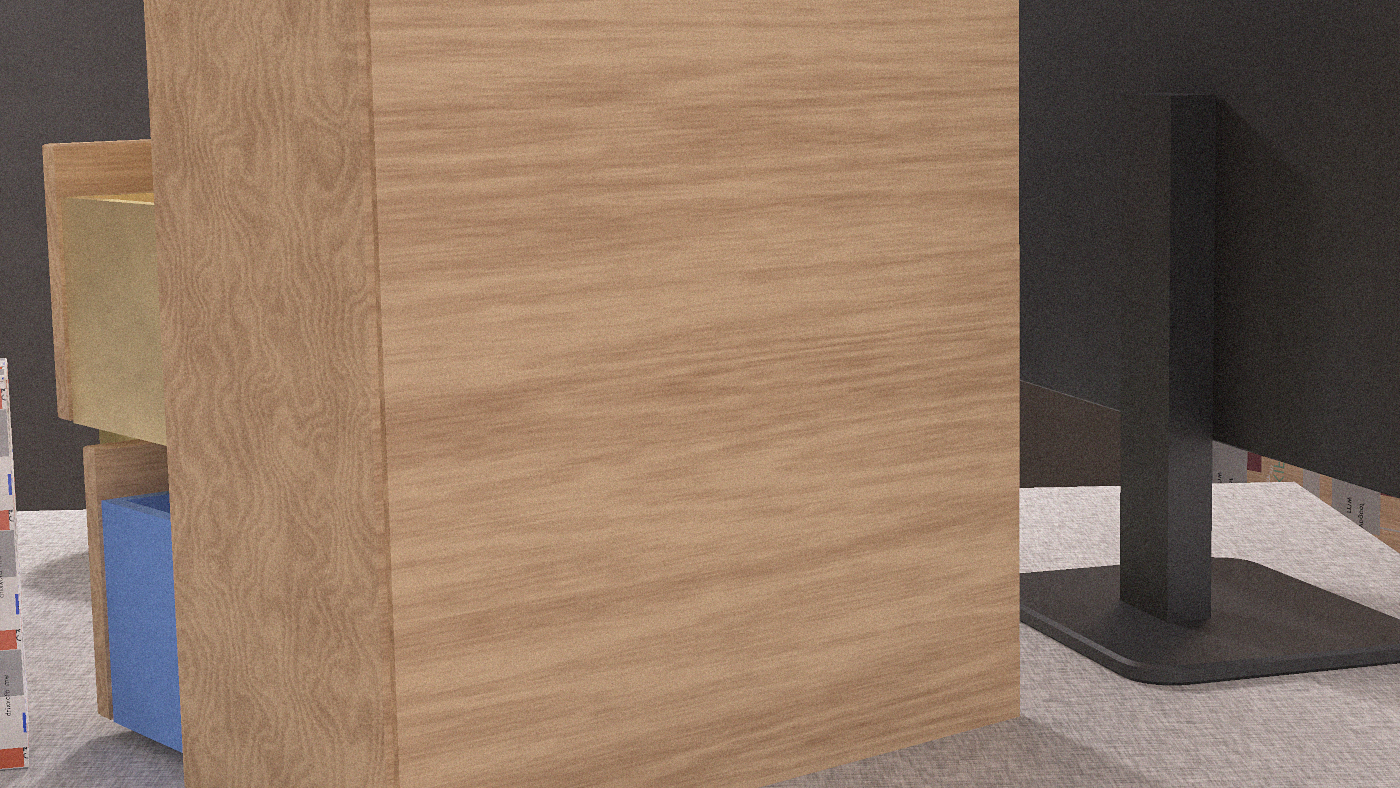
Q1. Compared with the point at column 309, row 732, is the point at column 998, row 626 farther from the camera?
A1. Yep

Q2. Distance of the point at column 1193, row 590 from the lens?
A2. 125.7 cm

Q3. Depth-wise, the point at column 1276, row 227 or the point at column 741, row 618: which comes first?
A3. The point at column 741, row 618

